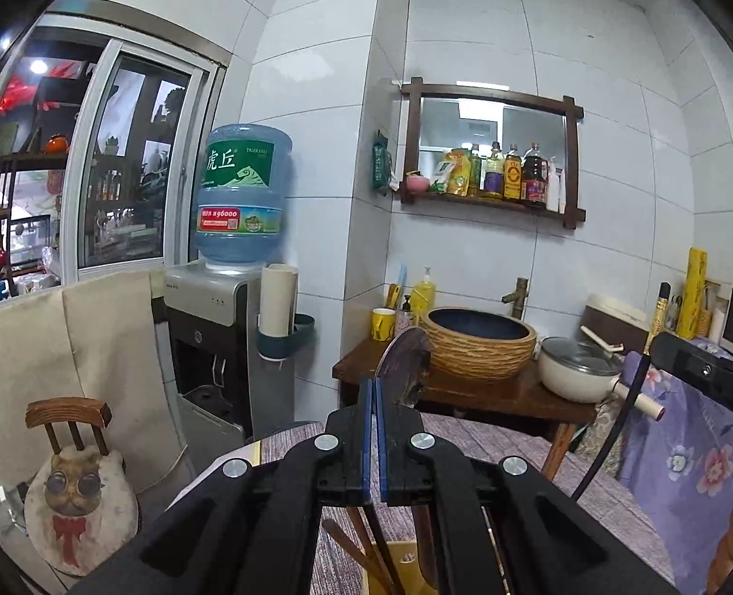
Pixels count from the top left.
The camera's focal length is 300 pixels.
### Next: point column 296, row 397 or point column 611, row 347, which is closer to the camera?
point column 611, row 347

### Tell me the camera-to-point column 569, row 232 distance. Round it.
about 94 centimetres

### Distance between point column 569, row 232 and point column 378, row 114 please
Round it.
about 84 centimetres

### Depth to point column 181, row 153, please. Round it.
about 73 centimetres

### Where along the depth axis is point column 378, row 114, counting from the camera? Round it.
about 86 centimetres

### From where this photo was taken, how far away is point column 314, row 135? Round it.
about 80 centimetres

